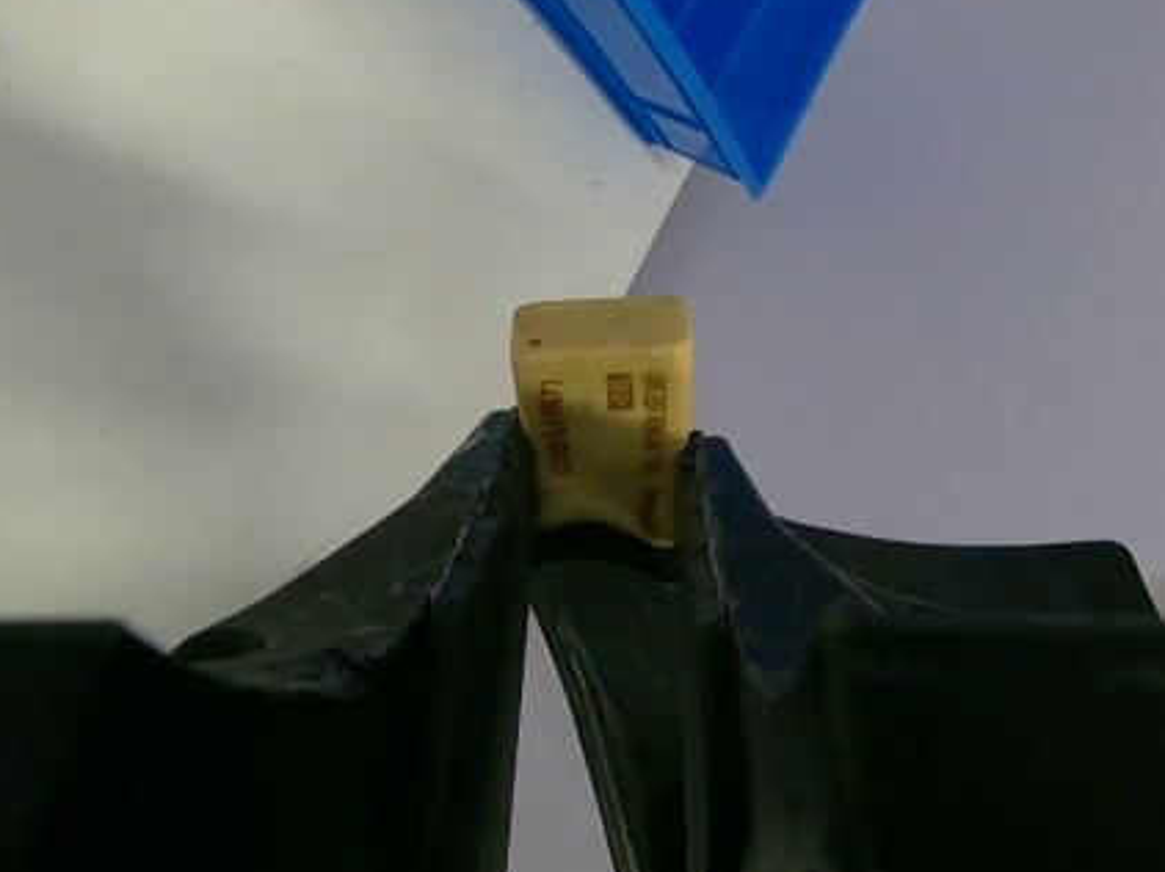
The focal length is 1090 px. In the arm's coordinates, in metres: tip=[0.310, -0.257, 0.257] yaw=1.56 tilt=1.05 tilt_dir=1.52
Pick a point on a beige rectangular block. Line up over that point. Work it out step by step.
Beige rectangular block: pixel (597, 407)
Where the gripper would land: (607, 448)
Gap right in the image ≈ -0.004 m
Gap up in the image ≈ 0.016 m
Image right, in the arm's axes = (cos(yaw), sin(yaw)) = (cos(1.56), sin(1.56)) = (0.011, 1.000)
Image up, in the arm's axes = (-sin(yaw), cos(yaw)) = (-1.000, 0.011)
Move = gap right * image right + gap up * image up = -0.004 * (0.011, 1.000) + 0.016 * (-1.000, 0.011) = (-0.016, -0.004) m
New position = tip + move = (0.310, -0.257) + (-0.016, -0.004) = (0.294, -0.261) m
Distance to move = sqrt((-0.016)^2 + (-0.004)^2) = 0.016 m
Lined up before moving (within 0.02 m)? 0.016 < 0.02, so yes
